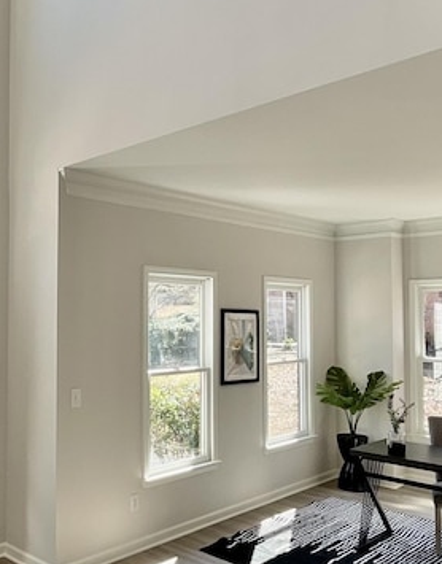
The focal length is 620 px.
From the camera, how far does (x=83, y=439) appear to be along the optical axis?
13.9ft

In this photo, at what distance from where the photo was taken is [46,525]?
4.09 metres

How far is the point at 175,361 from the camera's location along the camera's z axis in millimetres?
5122

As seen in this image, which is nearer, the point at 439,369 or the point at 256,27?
the point at 256,27

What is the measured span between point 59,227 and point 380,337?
392 centimetres

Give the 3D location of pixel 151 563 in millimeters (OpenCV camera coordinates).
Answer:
(-497, 1947, 4365)

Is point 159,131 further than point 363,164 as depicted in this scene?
No

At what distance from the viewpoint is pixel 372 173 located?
4.62m

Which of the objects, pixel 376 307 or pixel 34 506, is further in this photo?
pixel 376 307

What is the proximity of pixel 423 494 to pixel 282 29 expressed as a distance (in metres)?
4.98

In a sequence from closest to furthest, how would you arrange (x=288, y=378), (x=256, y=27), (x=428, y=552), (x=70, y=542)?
(x=256, y=27)
(x=70, y=542)
(x=428, y=552)
(x=288, y=378)

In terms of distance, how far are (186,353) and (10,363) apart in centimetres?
148

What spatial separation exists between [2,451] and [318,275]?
150 inches

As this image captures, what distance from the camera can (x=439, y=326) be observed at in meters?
6.78

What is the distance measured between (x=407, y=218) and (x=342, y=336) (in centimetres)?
141

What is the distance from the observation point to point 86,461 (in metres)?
4.25

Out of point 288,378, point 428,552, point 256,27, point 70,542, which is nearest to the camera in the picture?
point 256,27

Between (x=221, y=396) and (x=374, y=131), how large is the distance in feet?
8.86

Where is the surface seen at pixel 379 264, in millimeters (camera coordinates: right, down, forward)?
(1602, -194, 6848)

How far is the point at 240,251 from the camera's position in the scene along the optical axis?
576cm

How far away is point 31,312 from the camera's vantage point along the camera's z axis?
4.29 meters

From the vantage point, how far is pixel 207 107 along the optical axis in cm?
325

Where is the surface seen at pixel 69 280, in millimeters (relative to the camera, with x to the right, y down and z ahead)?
(-1043, -13, 4155)
